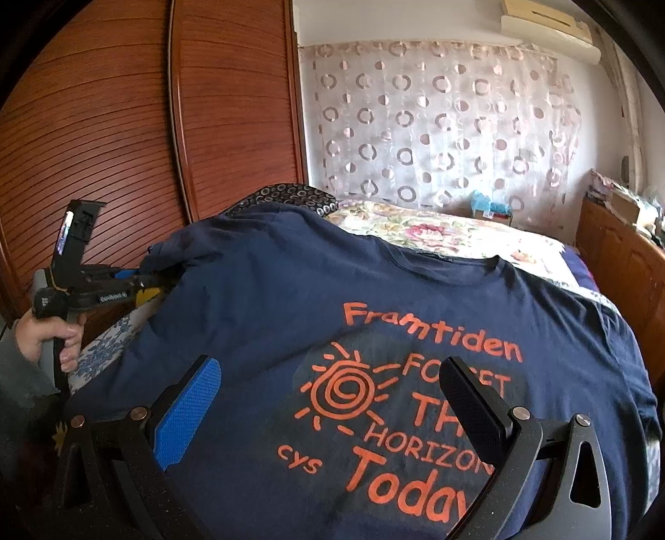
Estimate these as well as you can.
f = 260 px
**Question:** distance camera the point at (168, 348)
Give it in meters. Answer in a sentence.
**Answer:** Its depth is about 0.245 metres.

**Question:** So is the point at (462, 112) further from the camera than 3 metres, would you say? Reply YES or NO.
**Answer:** NO

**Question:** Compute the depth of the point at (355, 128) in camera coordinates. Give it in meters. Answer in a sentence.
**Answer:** The camera is 1.856 metres from the point at (355, 128).

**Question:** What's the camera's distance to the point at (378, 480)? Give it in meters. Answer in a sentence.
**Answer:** It's about 0.133 metres away.

